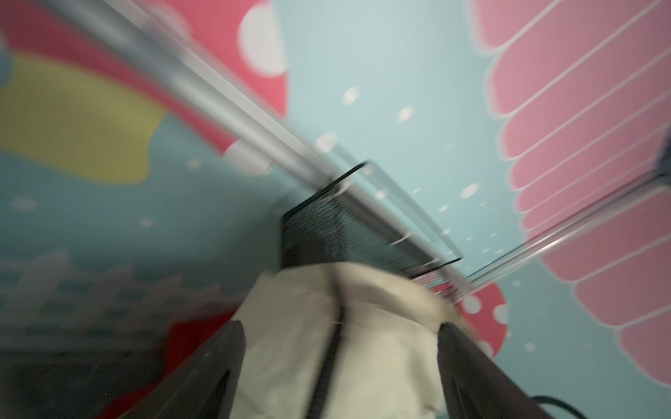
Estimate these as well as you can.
Input: How far from point 567,168 is point 324,89? Answer in cm.
Output: 53.0 centimetres
Input: Say whether point 475,136 sits closer to the lens than point 324,89 does. Return a boolean.
Output: False
Input: Distance of point 524,259 from the lens? Answer in cm.
Output: 65.7 centimetres
Input: From this vantage point, how far off is point 567,168? Answer in cm.
Output: 46.8 centimetres
Input: 40 centimetres — is point 493,245 closer than that to the camera? Return a boolean.
Output: False
